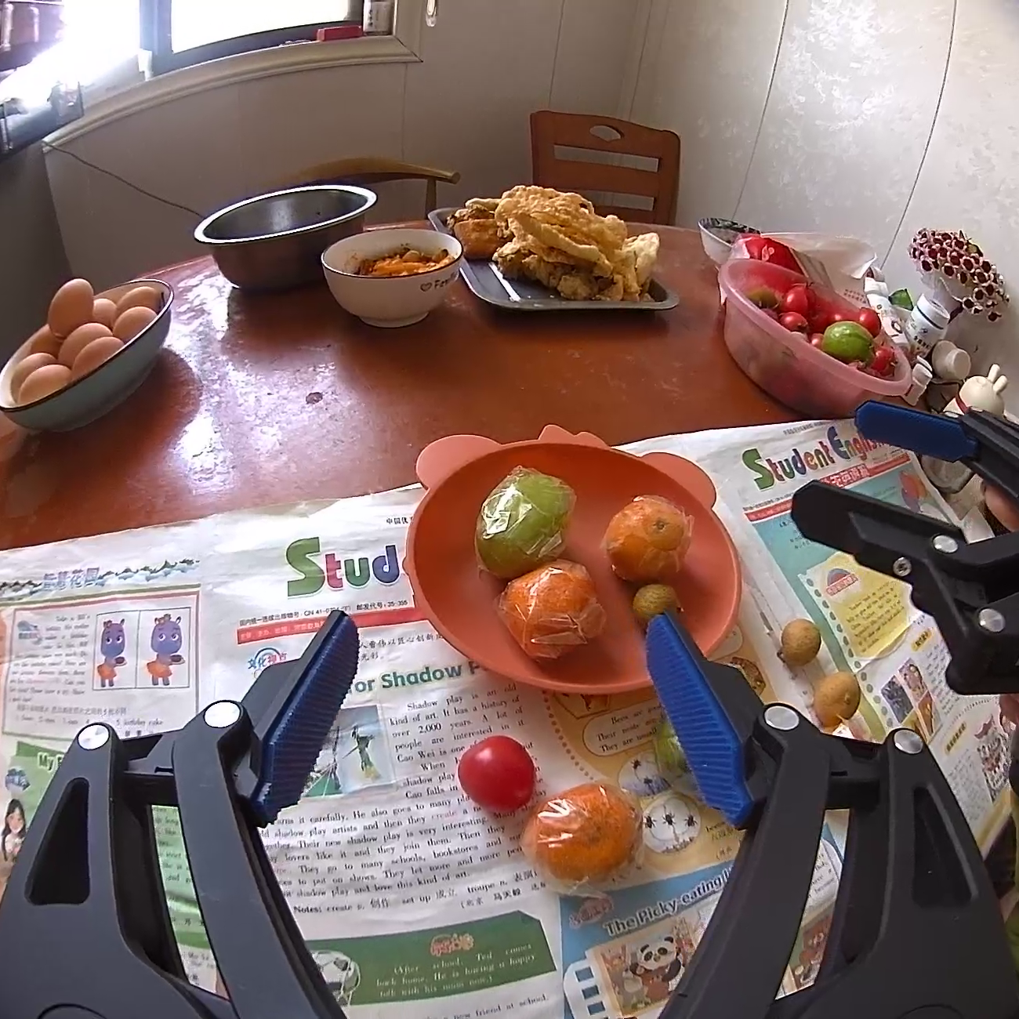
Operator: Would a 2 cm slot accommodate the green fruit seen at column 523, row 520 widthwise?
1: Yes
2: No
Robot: 2
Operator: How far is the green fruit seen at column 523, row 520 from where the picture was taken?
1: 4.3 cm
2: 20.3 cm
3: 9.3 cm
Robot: 2
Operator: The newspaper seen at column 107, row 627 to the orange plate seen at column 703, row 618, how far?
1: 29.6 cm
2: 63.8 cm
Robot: 1
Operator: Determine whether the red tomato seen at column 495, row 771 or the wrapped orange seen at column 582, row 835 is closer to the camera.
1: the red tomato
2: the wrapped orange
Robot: 2
